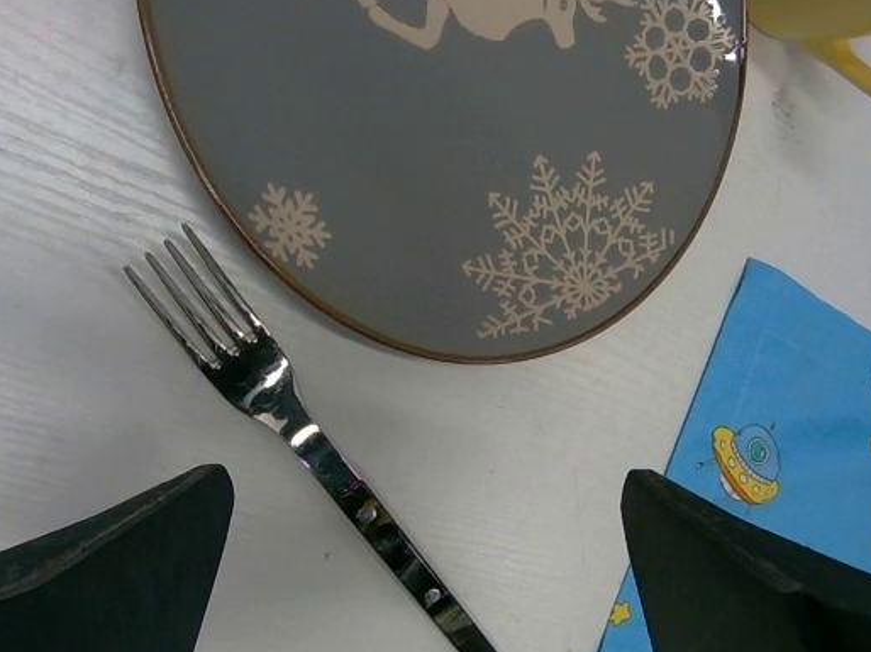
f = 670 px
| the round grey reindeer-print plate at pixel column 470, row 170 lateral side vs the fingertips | right |
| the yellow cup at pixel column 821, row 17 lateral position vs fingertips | right 15 cm |
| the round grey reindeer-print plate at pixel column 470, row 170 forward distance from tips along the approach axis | 12 cm |
